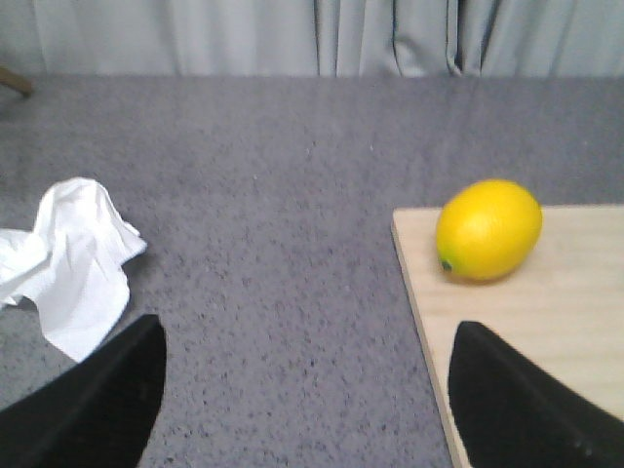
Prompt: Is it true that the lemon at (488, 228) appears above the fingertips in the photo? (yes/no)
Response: Yes.

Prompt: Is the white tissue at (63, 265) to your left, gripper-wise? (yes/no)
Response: Yes.

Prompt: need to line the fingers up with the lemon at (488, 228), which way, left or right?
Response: Right.

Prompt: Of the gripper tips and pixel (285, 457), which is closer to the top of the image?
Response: The gripper tips.

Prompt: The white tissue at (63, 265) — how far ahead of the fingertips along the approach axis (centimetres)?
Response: 22.0 cm.

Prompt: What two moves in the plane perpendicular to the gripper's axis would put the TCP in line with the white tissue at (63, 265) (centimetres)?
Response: Left: 17.6 cm and down: 8.6 cm.

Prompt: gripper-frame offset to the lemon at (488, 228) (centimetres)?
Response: Right: 12.4 cm, down: 5.3 cm and forward: 20.7 cm.

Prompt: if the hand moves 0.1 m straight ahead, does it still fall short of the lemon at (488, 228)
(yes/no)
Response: Yes.

